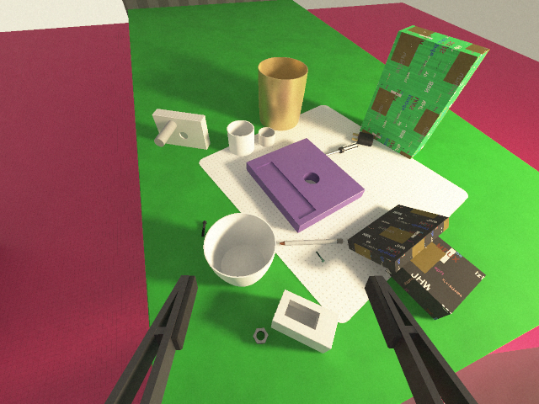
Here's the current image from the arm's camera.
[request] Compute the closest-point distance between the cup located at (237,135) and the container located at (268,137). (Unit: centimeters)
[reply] 1.4 centimeters
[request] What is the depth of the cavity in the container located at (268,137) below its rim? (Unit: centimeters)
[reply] 2.3 centimeters
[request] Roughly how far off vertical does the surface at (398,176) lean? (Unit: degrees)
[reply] 90°
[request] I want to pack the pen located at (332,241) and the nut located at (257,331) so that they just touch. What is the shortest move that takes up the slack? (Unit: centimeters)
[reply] 14.2 centimeters
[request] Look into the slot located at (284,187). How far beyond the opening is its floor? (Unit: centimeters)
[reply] 0.4 centimeters
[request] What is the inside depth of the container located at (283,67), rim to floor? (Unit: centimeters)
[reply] 13.6 centimeters
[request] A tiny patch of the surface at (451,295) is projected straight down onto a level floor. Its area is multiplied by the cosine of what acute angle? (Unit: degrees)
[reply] 0°
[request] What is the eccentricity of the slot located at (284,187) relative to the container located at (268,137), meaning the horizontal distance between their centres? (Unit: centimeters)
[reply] 18.2 centimeters
